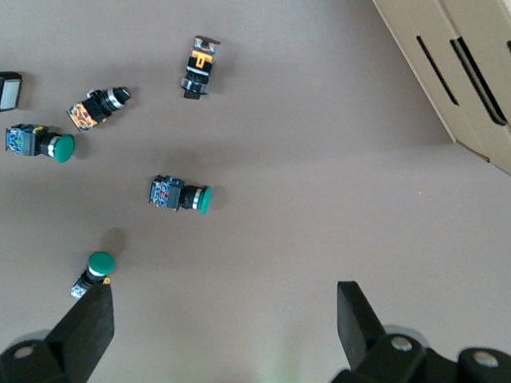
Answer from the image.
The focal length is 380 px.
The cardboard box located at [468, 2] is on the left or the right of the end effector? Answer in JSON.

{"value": "right"}

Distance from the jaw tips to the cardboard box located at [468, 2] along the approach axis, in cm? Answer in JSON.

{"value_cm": 11.0}

